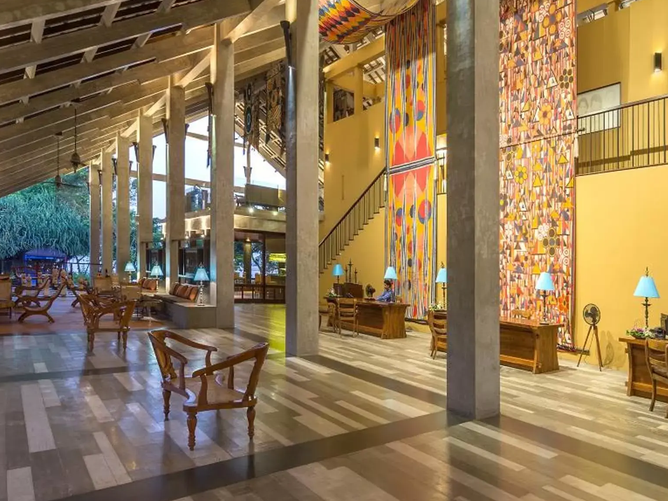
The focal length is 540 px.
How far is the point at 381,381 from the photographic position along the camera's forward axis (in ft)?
21.6

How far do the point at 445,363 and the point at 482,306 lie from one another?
2571 millimetres

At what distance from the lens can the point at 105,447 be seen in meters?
4.12

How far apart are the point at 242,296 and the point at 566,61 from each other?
1327cm

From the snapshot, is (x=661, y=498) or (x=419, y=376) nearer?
(x=661, y=498)

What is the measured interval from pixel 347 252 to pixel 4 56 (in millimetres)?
8606

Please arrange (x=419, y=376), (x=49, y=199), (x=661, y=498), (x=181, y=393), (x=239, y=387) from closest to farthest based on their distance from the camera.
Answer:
(x=661, y=498) → (x=181, y=393) → (x=239, y=387) → (x=419, y=376) → (x=49, y=199)

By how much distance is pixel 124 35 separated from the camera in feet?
27.2

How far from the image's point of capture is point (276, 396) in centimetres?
574

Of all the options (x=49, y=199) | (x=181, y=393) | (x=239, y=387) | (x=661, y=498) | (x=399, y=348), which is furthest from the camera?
(x=49, y=199)

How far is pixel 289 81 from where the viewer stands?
825 centimetres

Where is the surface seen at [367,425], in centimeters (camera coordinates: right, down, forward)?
(28, 151, 481)

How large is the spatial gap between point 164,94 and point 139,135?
1.81 meters

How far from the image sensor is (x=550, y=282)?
819cm

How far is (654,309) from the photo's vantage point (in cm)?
755

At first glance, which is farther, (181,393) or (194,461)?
(181,393)

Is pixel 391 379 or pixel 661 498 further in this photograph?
pixel 391 379

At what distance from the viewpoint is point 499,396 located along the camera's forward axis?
5.52 metres

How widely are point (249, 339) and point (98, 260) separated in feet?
56.8

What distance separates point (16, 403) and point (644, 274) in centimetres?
778

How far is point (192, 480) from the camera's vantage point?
3545 mm

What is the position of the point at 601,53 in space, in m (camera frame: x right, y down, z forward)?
(4.94, -3.65, 10.01)

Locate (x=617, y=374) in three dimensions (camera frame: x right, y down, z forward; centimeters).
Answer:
(382, 166, 751)
